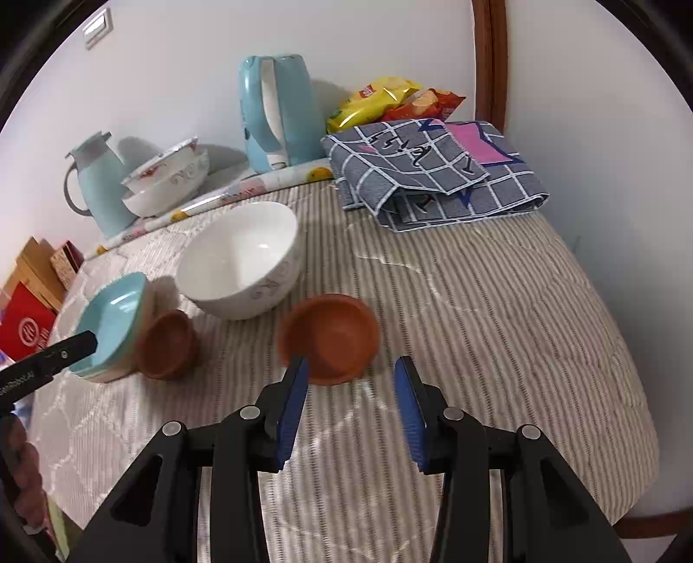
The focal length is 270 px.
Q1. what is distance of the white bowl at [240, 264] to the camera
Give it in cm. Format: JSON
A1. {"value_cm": 25.7}

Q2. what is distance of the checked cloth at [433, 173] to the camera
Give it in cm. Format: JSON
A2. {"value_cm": 29.6}

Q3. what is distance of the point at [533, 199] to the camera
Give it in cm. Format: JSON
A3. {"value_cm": 25.7}

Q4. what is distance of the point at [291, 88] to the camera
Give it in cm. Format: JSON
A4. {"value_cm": 30.4}

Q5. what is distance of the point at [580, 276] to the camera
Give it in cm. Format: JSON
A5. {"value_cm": 21.9}

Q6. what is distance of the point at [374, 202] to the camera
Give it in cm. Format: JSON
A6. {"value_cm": 24.8}

